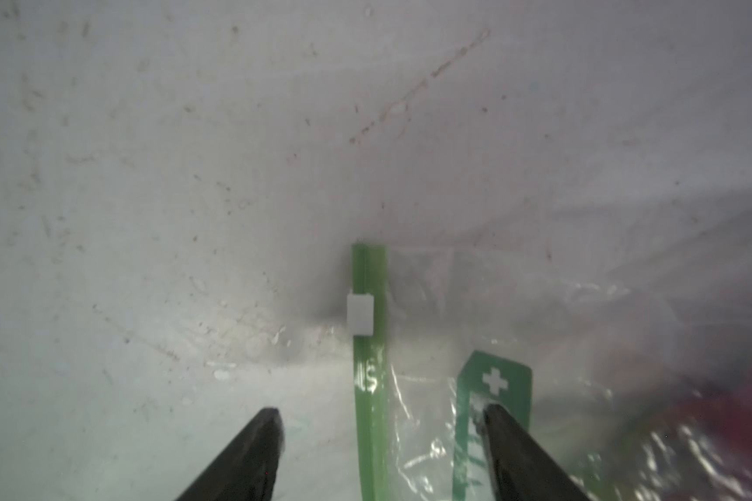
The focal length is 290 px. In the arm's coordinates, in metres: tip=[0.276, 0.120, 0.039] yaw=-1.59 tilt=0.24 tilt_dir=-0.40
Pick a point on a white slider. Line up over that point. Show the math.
White slider: at (361, 315)
Spot straight below the gripper: (374, 368)
Offset right in the picture: about -0.005 m
Offset up in the picture: about 0.024 m
Picture right, in the arm's axes = (cos(yaw), sin(yaw)) = (cos(-1.59), sin(-1.59)) = (-0.019, -1.000)
Picture up, in the arm's axes = (-sin(yaw), cos(yaw)) = (1.000, -0.019)
Move = offset right * picture right + offset up * picture up = -0.005 * (-0.019, -1.000) + 0.024 * (1.000, -0.019) = (0.024, 0.005) m
Goal = tip + move = (0.276, 0.120) + (0.024, 0.005) = (0.300, 0.125) m
Distance to move = sqrt(0.024^2 + 0.005^2) = 0.025 m
Lined up to begin with (within 0.02 m)? 0.025 >= 0.02, so no
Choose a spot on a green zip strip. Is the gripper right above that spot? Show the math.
Green zip strip: at (370, 434)
Spot straight below the gripper: (374, 368)
Offset right in the picture: about -0.002 m
Offset up in the picture: about -0.032 m
Picture right, in the arm's axes = (cos(yaw), sin(yaw)) = (cos(-1.59), sin(-1.59)) = (-0.019, -1.000)
Picture up, in the arm's axes = (-sin(yaw), cos(yaw)) = (1.000, -0.019)
Move = offset right * picture right + offset up * picture up = -0.002 * (-0.019, -1.000) + (-0.032) * (1.000, -0.019) = (-0.032, 0.003) m
Goal = tip + move = (0.276, 0.120) + (-0.032, 0.003) = (0.244, 0.123) m
Distance to move = sqrt((-0.032)^2 + 0.003^2) = 0.032 m
Lined up (within 0.02 m)? 0.032 >= 0.02, so no
